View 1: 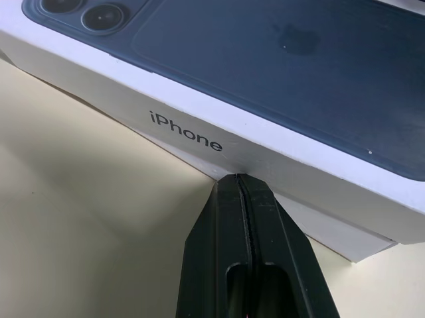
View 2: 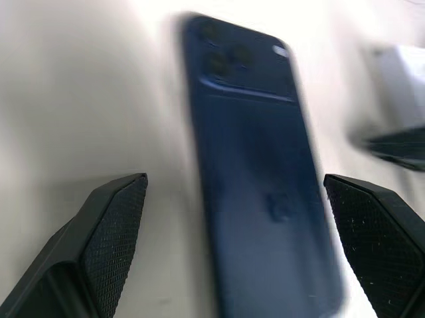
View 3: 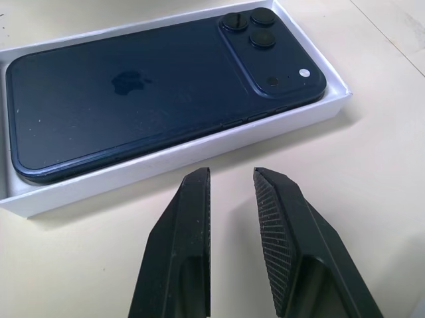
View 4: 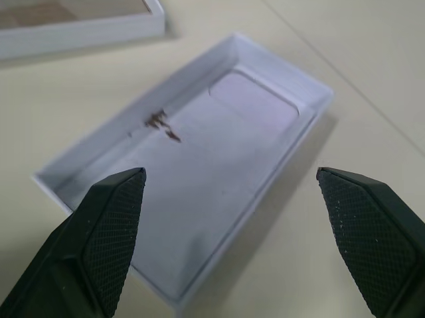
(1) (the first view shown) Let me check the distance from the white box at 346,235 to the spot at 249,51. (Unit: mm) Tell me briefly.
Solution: roughly 74 millimetres
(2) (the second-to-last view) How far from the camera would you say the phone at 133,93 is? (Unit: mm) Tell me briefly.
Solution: Somewhere near 140 millimetres.
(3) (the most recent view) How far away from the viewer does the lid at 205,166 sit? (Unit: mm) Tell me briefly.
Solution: Roughly 193 millimetres.
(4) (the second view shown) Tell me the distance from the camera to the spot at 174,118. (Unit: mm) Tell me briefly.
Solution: The camera is 121 millimetres from the spot at 174,118.
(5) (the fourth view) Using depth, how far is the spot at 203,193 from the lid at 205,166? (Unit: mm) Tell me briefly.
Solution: The distance is about 22 millimetres.
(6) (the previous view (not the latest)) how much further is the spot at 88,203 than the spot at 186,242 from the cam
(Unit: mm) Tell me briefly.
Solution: The spot at 88,203 is 72 millimetres farther back.
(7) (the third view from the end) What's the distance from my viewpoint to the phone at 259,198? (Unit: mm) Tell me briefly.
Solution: Roughly 118 millimetres from the viewpoint.
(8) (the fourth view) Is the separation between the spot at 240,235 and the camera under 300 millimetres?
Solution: Yes
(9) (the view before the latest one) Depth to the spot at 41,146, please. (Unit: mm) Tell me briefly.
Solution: The camera is 120 millimetres from the spot at 41,146.
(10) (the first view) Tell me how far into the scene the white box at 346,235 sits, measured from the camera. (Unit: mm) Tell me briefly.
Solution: Somewhere near 94 millimetres.
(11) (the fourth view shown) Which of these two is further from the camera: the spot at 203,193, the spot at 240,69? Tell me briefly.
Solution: My answer is the spot at 240,69.
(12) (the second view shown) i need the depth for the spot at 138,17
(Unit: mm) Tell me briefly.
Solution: The depth is 125 millimetres.
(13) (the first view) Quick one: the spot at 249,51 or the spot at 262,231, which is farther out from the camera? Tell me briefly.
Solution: The spot at 249,51 is further away.
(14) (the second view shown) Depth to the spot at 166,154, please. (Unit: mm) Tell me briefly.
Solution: Close to 114 millimetres.
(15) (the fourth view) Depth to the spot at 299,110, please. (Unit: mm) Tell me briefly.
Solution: Somewhere near 240 millimetres.
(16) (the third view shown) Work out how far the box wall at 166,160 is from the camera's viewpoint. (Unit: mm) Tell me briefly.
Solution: Approximately 128 millimetres.
